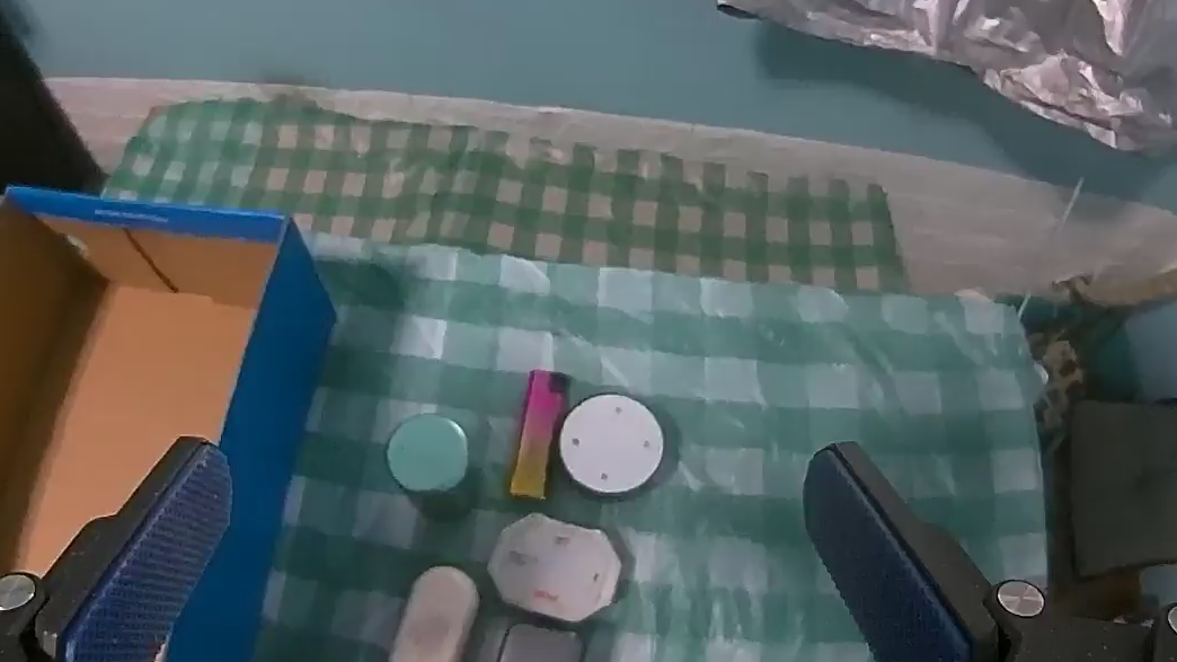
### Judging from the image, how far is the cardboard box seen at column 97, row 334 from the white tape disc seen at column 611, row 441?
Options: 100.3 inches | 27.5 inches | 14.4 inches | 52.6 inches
14.4 inches

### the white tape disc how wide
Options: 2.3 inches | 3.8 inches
2.3 inches

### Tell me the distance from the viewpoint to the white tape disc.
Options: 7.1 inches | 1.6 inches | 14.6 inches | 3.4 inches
14.6 inches

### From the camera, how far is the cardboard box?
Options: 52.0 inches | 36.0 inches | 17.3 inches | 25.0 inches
17.3 inches

